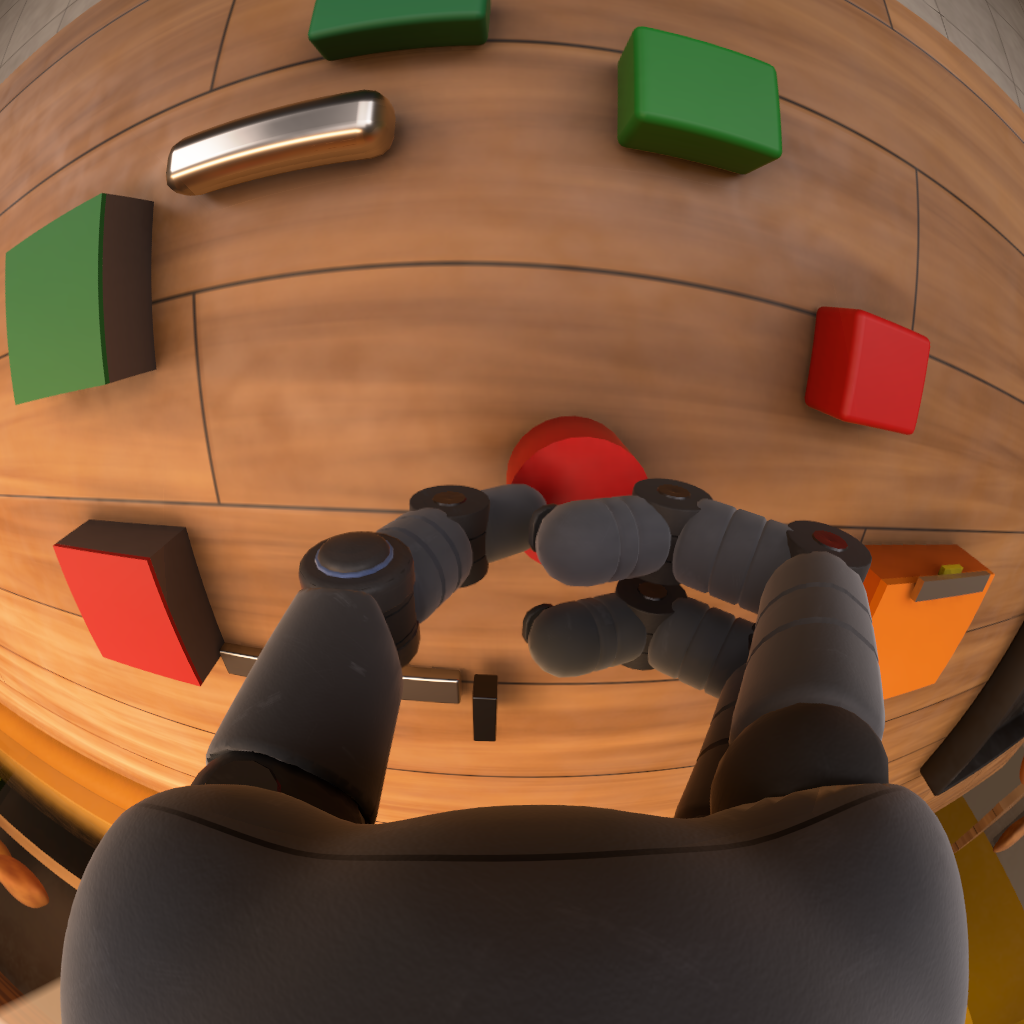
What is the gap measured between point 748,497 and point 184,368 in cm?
28.8

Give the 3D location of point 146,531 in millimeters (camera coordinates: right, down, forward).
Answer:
(-213, 11, 197)

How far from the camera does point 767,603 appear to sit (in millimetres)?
75

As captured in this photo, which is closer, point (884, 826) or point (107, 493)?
point (884, 826)

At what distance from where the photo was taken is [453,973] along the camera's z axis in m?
0.015

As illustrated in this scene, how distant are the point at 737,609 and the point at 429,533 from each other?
0.651 ft

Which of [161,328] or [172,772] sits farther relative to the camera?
[172,772]

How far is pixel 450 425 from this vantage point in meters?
0.186

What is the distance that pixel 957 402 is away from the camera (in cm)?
17.2

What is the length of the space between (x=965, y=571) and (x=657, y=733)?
24.5cm

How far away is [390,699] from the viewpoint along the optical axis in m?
0.072

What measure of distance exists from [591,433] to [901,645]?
24.1cm

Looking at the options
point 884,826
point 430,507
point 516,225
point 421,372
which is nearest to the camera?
point 884,826

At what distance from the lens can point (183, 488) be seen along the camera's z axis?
196 millimetres

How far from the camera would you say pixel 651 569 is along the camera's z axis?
0.338 feet

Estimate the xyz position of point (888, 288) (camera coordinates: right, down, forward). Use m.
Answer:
(0.195, -0.116, 0.150)

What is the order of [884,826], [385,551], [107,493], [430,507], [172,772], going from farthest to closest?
[172,772]
[107,493]
[430,507]
[385,551]
[884,826]

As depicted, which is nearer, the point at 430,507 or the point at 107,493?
the point at 430,507

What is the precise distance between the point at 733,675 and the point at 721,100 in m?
0.189

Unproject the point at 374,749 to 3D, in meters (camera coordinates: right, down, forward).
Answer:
(-0.022, 0.037, 0.061)

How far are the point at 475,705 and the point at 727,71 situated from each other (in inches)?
12.11

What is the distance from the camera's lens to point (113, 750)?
34.0cm

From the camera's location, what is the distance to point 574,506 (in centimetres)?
9.9
